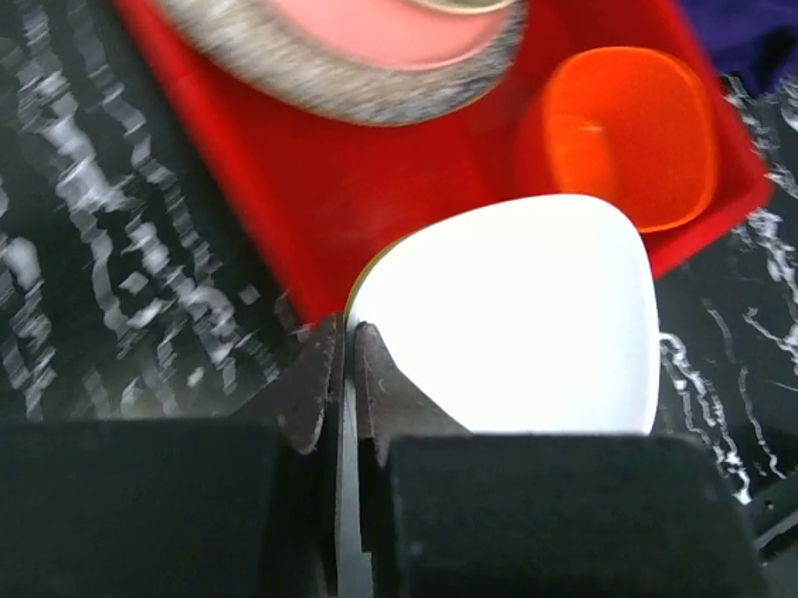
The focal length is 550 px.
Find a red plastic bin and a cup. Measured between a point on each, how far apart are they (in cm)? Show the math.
Red plastic bin: at (323, 193), depth ~ 35.7 cm
Cup: at (620, 131), depth ~ 37.8 cm
Offset across the image ~ 20.7 cm
Depth offset = 37.8 - 35.7 = 2.1 cm
Straight-line distance = sqrt(offset across the image**2 + depth offset**2) = sqrt(20.7**2 + 2.1**2) = 20.8 cm
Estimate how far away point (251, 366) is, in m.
0.342
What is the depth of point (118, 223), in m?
0.335
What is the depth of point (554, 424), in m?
0.177
